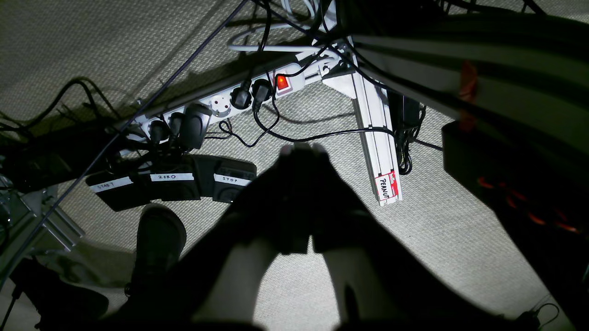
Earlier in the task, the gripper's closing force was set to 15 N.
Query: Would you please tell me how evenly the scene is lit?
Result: The lighting is uneven, with a bright patch of floor in the middle and deep shadows around it.
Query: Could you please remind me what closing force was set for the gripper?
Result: 15 N
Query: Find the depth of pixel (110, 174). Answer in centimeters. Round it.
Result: ~50 cm
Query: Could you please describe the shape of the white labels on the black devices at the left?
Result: They are narrow rectangular strips.
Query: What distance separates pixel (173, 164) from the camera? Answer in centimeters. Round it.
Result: ~50 cm
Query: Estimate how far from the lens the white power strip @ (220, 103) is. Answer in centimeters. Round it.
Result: ~47 cm
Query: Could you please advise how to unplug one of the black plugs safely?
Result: Grip the plug, not the cable.
